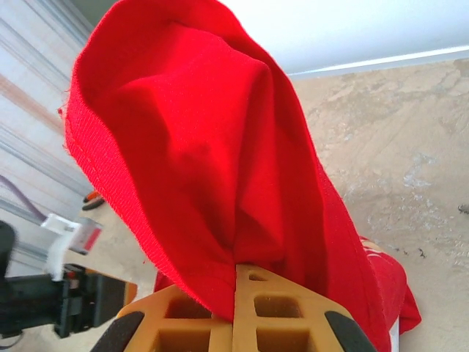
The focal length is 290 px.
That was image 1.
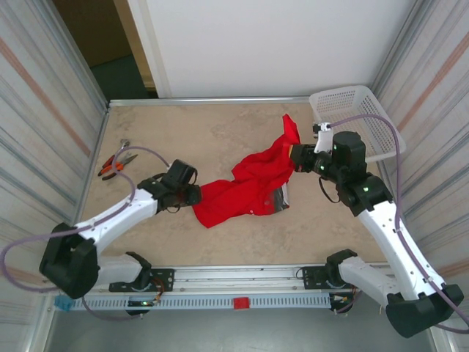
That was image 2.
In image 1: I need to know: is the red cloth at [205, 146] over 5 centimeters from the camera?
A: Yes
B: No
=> A
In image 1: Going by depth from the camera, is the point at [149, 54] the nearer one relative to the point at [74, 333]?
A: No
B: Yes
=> B
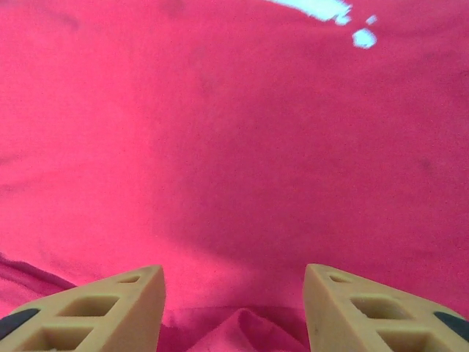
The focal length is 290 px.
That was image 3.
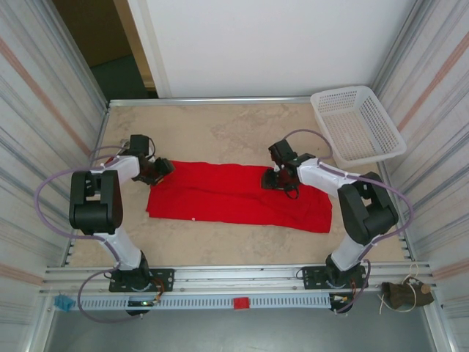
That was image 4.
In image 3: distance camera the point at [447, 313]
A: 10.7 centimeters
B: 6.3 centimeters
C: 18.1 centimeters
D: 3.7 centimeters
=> B
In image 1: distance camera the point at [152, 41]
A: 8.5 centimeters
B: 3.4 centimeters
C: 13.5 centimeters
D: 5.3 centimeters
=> A
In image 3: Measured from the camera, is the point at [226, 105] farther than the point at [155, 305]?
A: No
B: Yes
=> B
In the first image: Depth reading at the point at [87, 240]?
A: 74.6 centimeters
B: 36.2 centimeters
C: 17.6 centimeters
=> B
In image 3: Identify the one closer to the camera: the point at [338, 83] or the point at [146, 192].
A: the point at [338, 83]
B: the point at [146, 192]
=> A
